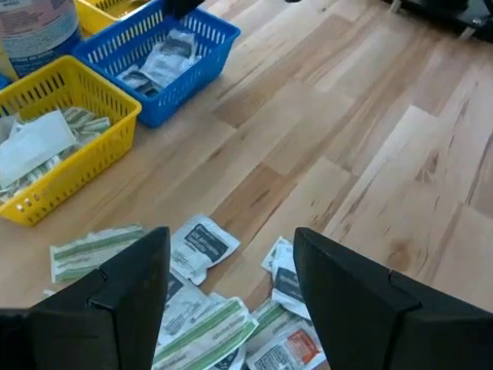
Relative to the jaws, the side-to-side position of the white square packet seen at [204, 247] is 8 mm to the left.
Relative to the jaws, the side-to-side position of the yellow bin seen at [35, 134] is 152 mm to the left.
Relative to the jaws, the side-to-side position of the green-and-white strip seen at [92, 252] is 103 mm to the left.
Only counting the approach direction, the yellow bin seen at [35, 134] is forward of the fingertip plane by 182 mm.
The axial distance from the jaws to the green-and-white strip seen at [92, 252] is 150 mm.
